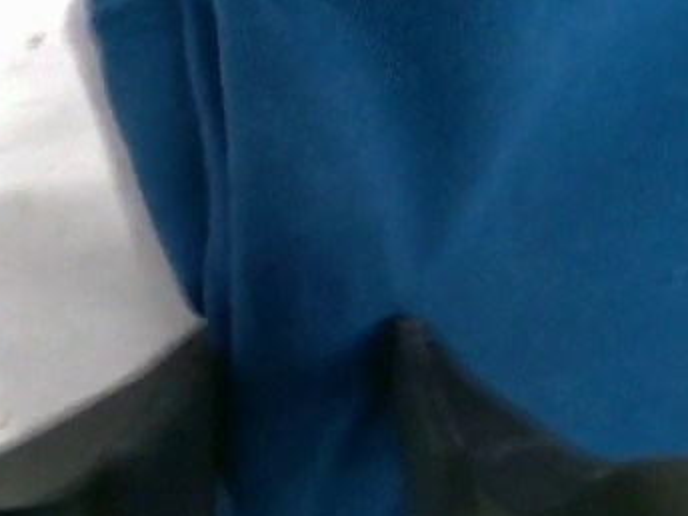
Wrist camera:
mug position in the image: Not in this picture
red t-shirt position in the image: No red t-shirt in view
